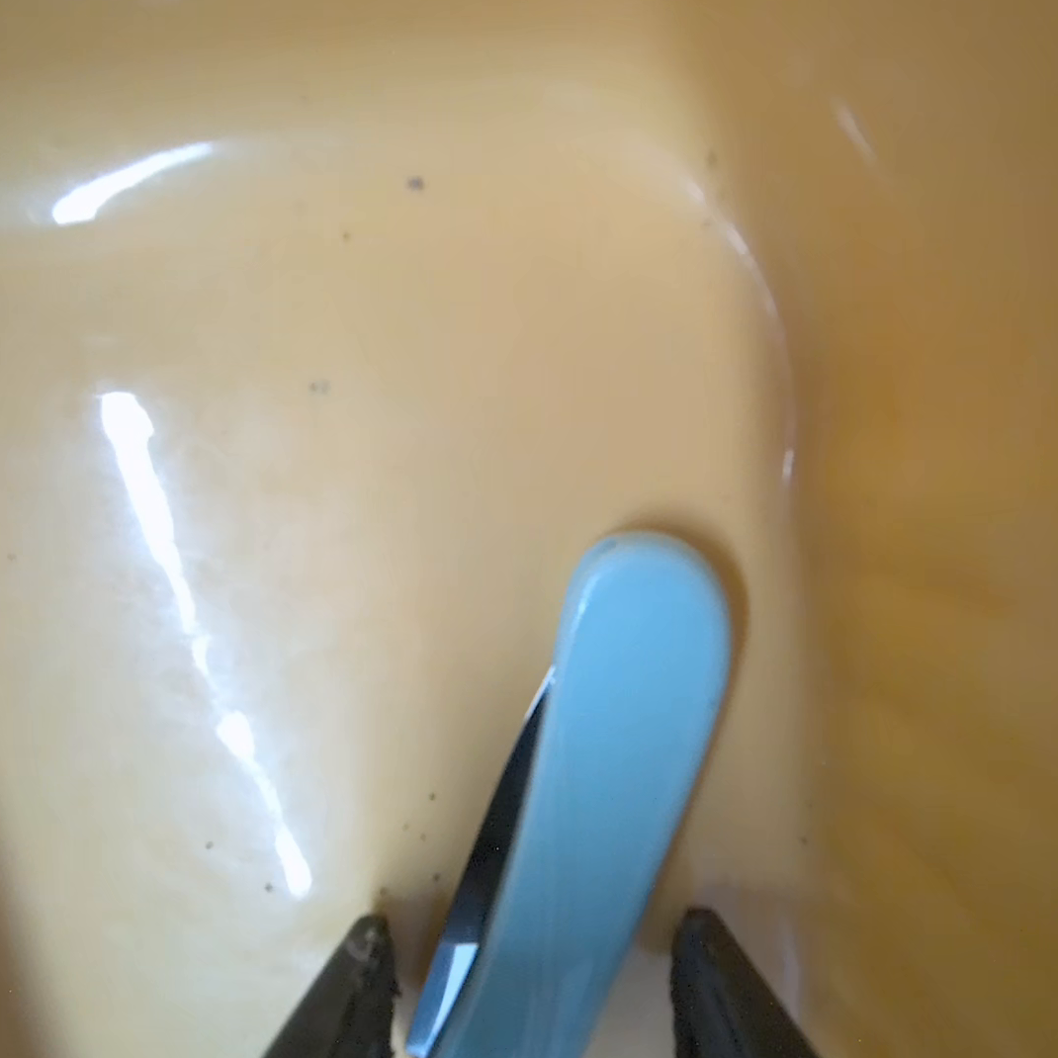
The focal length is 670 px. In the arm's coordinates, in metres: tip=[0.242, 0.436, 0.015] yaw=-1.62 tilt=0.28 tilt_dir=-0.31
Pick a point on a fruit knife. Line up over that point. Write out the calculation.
Fruit knife: pixel (624, 725)
Going straight down, the gripper lands at: (520, 955)
Error right in the image ≈ 0.013 m
Error up in the image ≈ 0.034 m
Image right, in the arm's axes = (cos(yaw), sin(yaw)) = (cos(-1.62), sin(-1.62)) = (-0.049, -0.999)
Image up, in the arm's axes = (-sin(yaw), cos(yaw)) = (0.999, -0.049)
Move = error right * image right + error up * image up = 0.013 * (-0.049, -0.999) + 0.034 * (0.999, -0.049) = (0.033, -0.015) m
New position = tip + move = (0.242, 0.436) + (0.033, -0.015) = (0.275, 0.421) m
Distance to move = sqrt(0.033^2 + (-0.015)^2) = 0.036 m
Lined up already (within 0.02 m)? 0.036 >= 0.02, so no
